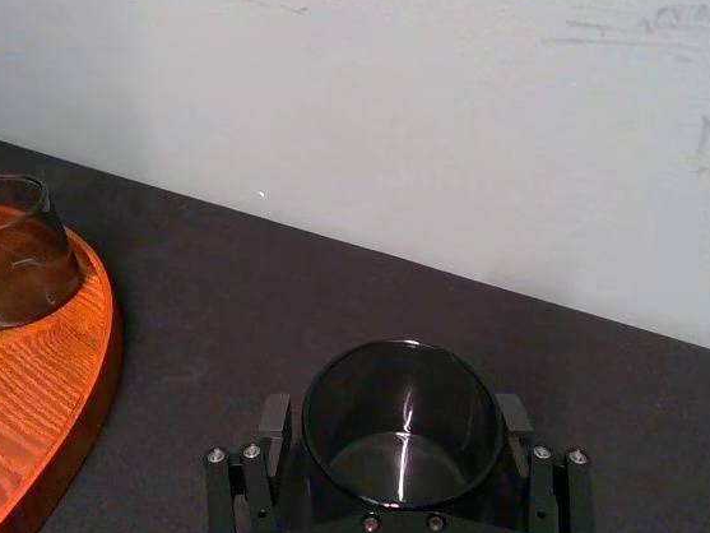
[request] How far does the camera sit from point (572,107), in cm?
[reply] The camera is 24.7 cm from point (572,107).
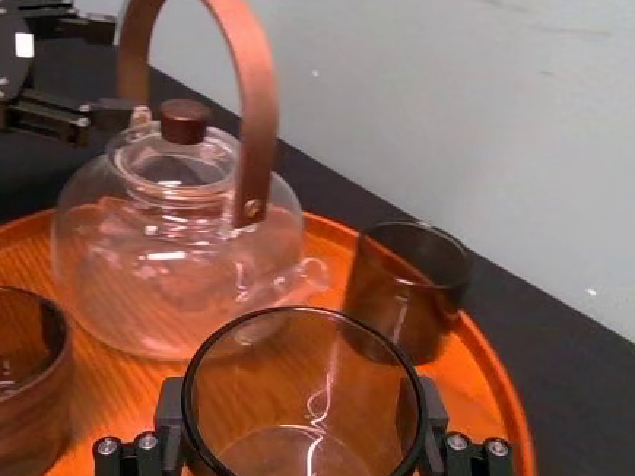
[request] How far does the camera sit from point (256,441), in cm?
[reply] The camera is 19.6 cm from point (256,441).
